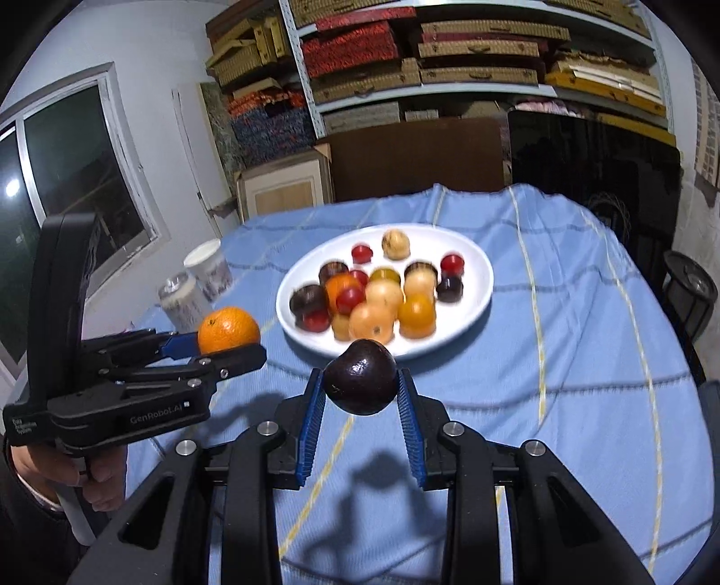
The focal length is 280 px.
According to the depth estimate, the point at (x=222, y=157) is 135.5 cm from the camera.
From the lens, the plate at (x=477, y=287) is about 28.9 cm away.
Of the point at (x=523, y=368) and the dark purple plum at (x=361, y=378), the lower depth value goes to the dark purple plum at (x=361, y=378).
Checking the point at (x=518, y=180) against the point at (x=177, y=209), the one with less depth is the point at (x=518, y=180).
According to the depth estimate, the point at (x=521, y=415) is 17.2 cm from the camera.
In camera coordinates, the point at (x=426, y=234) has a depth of 38.4 cm.
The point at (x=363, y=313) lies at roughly 25.2 cm from the camera.
